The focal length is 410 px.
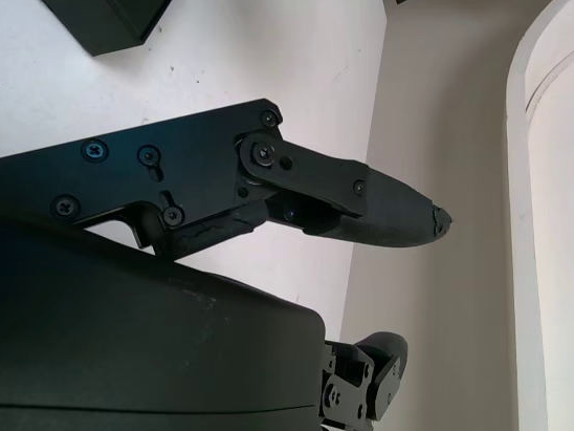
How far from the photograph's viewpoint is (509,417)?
23.55 inches

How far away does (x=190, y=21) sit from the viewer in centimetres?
30.8

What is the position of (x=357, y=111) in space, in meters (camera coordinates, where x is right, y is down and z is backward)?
(0.129, -0.190, -0.749)

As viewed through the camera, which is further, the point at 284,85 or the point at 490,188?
the point at 490,188

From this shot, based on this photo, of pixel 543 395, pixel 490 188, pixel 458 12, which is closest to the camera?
pixel 543 395

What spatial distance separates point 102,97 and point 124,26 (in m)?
0.052

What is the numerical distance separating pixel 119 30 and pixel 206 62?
129 millimetres

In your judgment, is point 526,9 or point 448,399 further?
point 526,9

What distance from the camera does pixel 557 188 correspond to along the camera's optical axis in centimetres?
71.7

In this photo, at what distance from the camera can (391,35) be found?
99.4 centimetres

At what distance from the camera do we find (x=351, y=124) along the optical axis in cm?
71.6

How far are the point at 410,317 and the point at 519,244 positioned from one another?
0.212 m

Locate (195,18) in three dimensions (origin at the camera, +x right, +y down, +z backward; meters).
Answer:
(-0.070, -0.151, -0.312)

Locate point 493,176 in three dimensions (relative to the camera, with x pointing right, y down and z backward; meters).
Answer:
(0.385, -0.072, -0.758)

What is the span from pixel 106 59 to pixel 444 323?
2.089ft

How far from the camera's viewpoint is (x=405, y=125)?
34.20 inches

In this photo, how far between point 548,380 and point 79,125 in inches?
27.62

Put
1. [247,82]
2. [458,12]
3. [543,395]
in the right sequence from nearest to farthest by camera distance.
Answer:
[247,82], [543,395], [458,12]

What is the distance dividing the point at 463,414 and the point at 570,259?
30.6 centimetres

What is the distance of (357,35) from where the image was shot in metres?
0.724

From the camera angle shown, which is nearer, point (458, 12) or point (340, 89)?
point (340, 89)

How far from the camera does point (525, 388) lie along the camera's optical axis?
1.734ft

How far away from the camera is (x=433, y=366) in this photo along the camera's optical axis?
26.12 inches
